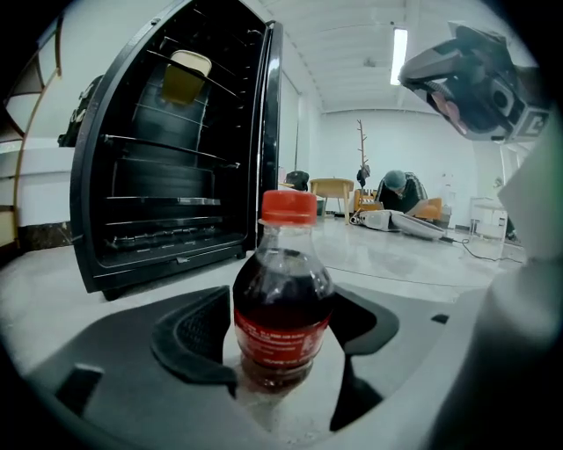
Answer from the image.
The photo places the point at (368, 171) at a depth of 178 cm.
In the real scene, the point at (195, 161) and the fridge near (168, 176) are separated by 20 cm, point to point.
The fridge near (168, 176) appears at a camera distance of 31 cm.
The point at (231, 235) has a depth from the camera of 35 cm.
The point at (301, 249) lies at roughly 10 cm from the camera.
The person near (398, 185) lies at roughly 103 cm from the camera.
